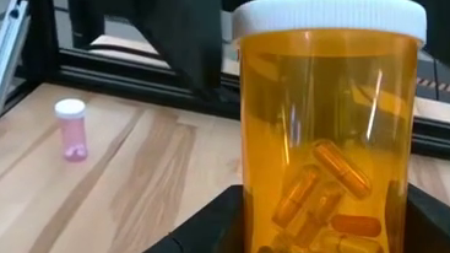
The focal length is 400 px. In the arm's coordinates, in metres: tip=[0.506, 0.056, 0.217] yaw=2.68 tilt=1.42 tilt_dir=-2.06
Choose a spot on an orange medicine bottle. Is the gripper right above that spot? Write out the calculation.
Orange medicine bottle: at (327, 42)
Going straight down, the gripper lands at: (316, 200)
Error right in the picture ≈ -0.008 m, ignoring height (the point only appears right of the landing spot because of the viewpoint)
Error up in the picture ≈ -0.007 m, ignoring height (the point only appears above the landing spot because of the viewpoint)
Picture right, in the arm's axes = (cos(yaw), sin(yaw)) = (cos(2.68), sin(2.68)) = (-0.895, 0.445)
Picture up, in the arm's axes = (-sin(yaw), cos(yaw)) = (-0.445, -0.895)
Move = error right × picture right + error up × picture up = -0.008 × (-0.895, 0.445) + (-0.007) × (-0.445, -0.895) = (0.010, 0.003) m
Target = tip + move = (0.506, 0.056) + (0.010, 0.003) = (0.516, 0.059) m
Distance to move = √(0.010² + 0.003²) = 0.010 m
Lined up (within 0.02 m)? 0.010 < 0.02, so yes
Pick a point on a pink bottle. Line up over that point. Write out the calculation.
Pink bottle: at (69, 108)
Going straight down, the gripper lands at: (316, 200)
Error right in the picture ≈ -0.198 m
Error up in the picture ≈ 0.267 m
Picture right, in the arm's axes = (cos(yaw), sin(yaw)) = (cos(2.68), sin(2.68)) = (-0.895, 0.445)
Picture up, in the arm's axes = (-sin(yaw), cos(yaw)) = (-0.445, -0.895)
Move = error right × picture right + error up × picture up = -0.198 × (-0.895, 0.445) + 0.267 × (-0.445, -0.895) = (0.058, -0.327) m
Target = tip + move = (0.506, 0.056) + (0.058, -0.327) = (0.564, -0.271) m
Distance to move = √(0.058² + (-0.327)²) = 0.332 m
Lined up already (within 0.02 m)? 0.332 ≥ 0.02, so no
